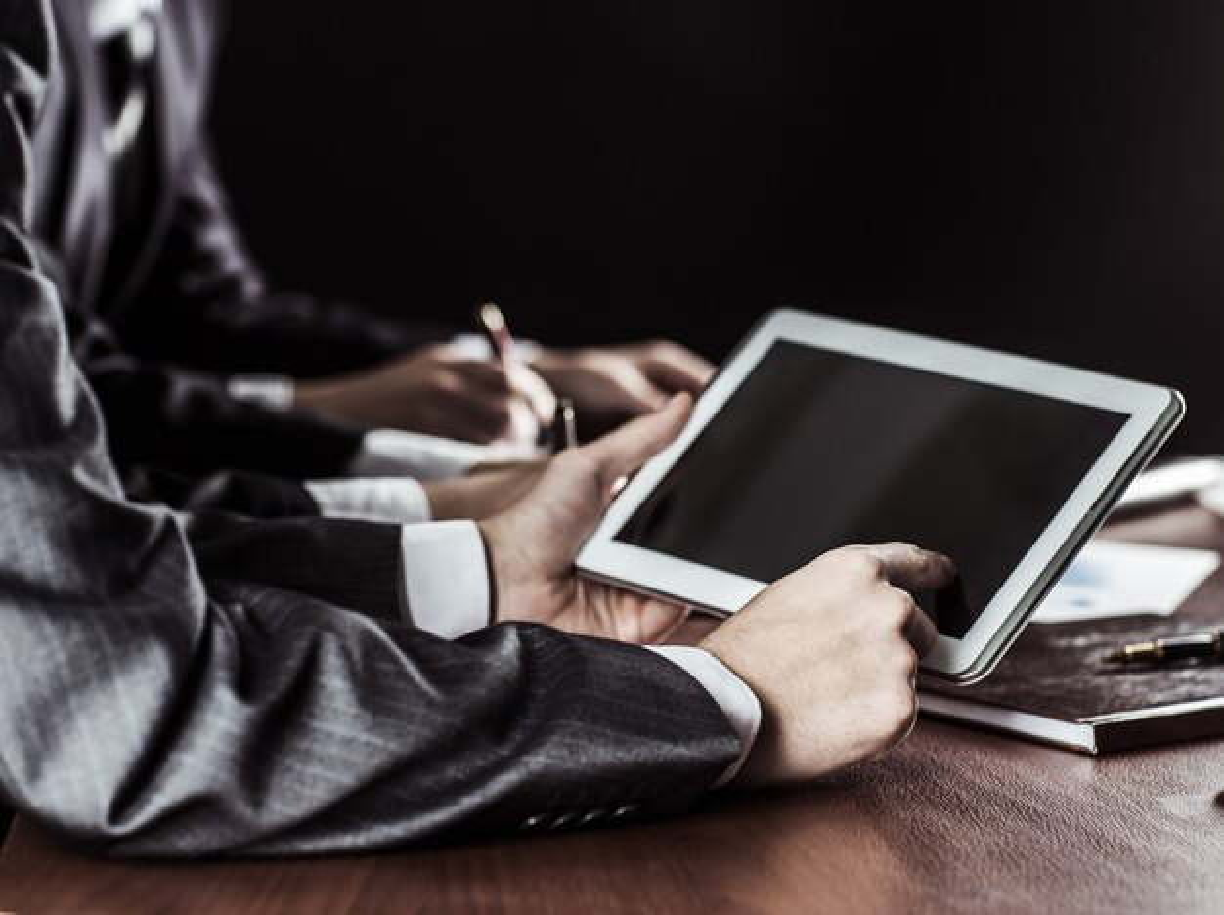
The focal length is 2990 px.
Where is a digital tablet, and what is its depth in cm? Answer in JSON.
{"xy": [882, 474], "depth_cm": 123.2}
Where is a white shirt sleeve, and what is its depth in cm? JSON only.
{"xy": [722, 695], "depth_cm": 111.2}
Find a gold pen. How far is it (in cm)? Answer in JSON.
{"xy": [507, 354], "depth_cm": 168.3}
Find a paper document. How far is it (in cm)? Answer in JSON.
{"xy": [1127, 581], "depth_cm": 137.7}
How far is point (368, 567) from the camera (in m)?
1.285
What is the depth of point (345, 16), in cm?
242.8
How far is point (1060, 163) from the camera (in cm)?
198.5
